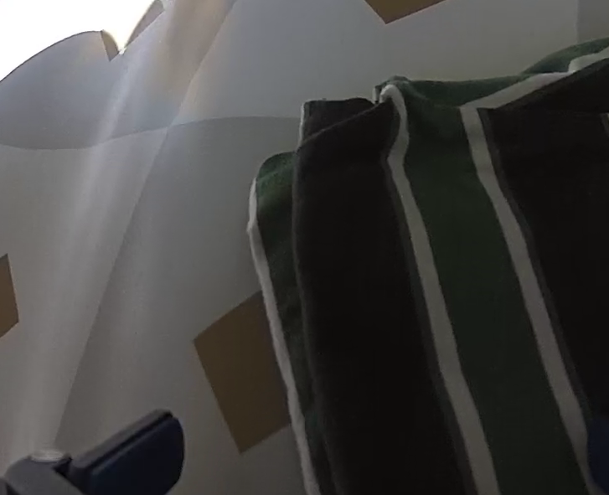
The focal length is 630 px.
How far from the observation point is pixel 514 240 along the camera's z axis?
0.17 m

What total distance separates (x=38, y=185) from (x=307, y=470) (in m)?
0.22

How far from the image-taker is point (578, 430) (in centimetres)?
14.4

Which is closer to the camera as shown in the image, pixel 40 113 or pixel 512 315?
pixel 512 315

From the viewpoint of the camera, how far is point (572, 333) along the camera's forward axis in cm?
15.7

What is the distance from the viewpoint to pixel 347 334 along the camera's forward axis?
0.16m

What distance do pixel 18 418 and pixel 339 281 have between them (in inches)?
6.04

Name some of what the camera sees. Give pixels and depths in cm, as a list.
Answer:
- checked tablecloth (79,215): 27.3 cm

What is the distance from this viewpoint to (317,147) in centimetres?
18.4

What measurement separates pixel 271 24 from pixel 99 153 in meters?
0.10

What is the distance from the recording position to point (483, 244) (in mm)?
172

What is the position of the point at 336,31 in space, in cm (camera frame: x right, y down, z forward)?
(1.2, -9.6, 26.5)

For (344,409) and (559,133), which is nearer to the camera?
(344,409)

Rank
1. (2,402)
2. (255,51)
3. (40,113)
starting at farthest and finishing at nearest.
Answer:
1. (40,113)
2. (255,51)
3. (2,402)

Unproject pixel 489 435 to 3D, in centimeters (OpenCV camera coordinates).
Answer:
(4.5, 4.7, 14.4)

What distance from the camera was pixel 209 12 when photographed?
30.6 cm

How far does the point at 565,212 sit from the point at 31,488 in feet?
0.52

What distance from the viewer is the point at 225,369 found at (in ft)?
0.62
